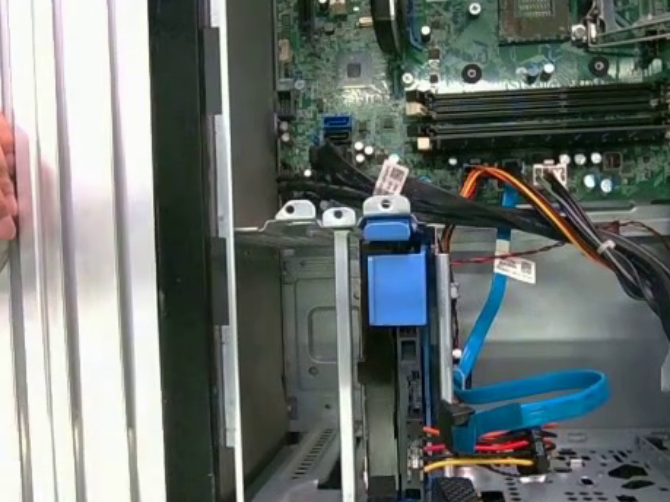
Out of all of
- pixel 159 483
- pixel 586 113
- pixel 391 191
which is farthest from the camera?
pixel 159 483

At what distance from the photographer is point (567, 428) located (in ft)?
1.150

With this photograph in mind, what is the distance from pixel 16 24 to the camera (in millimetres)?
424

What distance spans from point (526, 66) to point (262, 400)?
0.812 ft

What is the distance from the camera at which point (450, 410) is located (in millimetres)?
175

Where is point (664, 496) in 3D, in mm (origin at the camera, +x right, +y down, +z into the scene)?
(158, 118, 259)

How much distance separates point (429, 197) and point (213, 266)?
120 mm

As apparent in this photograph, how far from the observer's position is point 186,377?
209 millimetres

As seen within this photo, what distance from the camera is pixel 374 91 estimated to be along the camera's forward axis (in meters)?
0.360

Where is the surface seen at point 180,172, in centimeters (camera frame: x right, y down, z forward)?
(-5.4, -2.7, 21.1)

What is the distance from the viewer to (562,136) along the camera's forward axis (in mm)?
319

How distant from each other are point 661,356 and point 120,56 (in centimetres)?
40.5

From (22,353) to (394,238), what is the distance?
1.057ft

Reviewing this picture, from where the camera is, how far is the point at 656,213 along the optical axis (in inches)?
13.22

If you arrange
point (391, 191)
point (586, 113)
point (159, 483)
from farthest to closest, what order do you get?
point (159, 483)
point (586, 113)
point (391, 191)

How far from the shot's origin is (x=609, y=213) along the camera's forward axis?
0.339 metres

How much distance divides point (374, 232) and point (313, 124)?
6.74 inches

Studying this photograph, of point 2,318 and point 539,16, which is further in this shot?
point 2,318

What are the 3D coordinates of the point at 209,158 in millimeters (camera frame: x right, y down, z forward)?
(-45, -33, 214)

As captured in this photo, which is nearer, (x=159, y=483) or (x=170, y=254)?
(x=170, y=254)

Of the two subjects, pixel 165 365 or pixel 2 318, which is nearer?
pixel 165 365

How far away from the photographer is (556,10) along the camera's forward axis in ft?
1.122

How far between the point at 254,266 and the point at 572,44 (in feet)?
0.749
